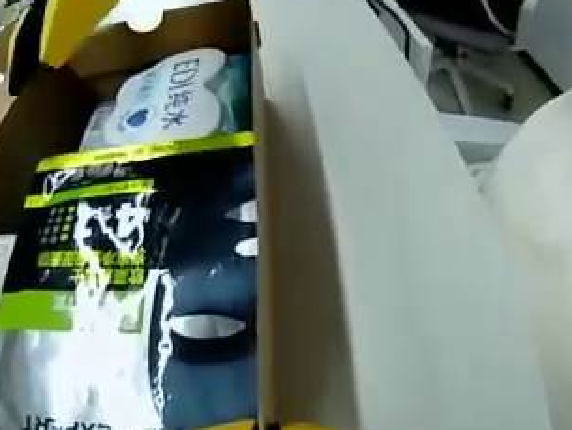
From the look of it, point (x=458, y=260) is 21.4 centimeters from the camera.
The Euclidean distance from point (x=209, y=36) to point (x=458, y=260) measures 22.0 centimeters.
In the comparison between point (x=471, y=233) and point (x=209, y=36), the closer to the camera is point (x=471, y=233).
